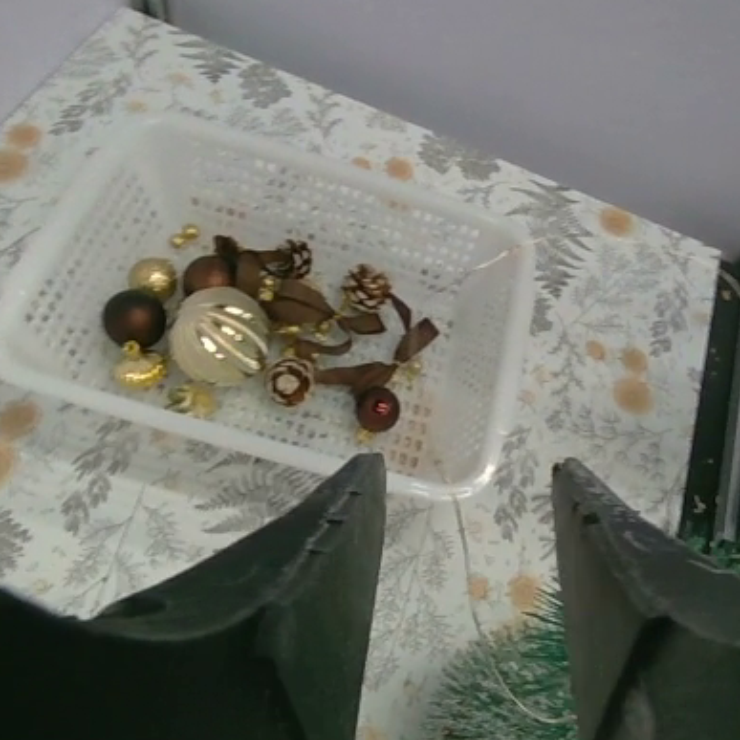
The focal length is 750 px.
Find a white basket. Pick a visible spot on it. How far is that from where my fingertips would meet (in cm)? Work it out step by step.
Where the fingertips would meet: pixel (465, 474), depth ≈ 14.9 cm
White basket: pixel (173, 171), depth ≈ 62.5 cm
Forward = object depth - fingertip depth = 62.5 - 14.9 = 47.6 cm
Right of the fingertips ≈ -25.2 cm
Down from the fingertips ≈ -19.4 cm
Distance = √(forward² + right² + down²) = √(47.6² + (-25.2)² + (-19.4)²) = 57.2 cm
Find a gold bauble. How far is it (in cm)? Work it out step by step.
Pixel: (152, 274)
Edge pixels: (133, 267), (177, 285)
Size in pixels = √((177 - 133)² + (285 - 267)²) = 48 px
Real size ≈ 3.7 cm
Depth = focal length · real size / size in pixels = 750 · 3.7 / 48 = 57.8 cm
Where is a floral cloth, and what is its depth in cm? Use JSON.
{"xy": [71, 505], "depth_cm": 53.3}
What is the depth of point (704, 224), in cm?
86.5
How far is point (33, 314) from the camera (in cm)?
50.6
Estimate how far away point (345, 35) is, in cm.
79.3
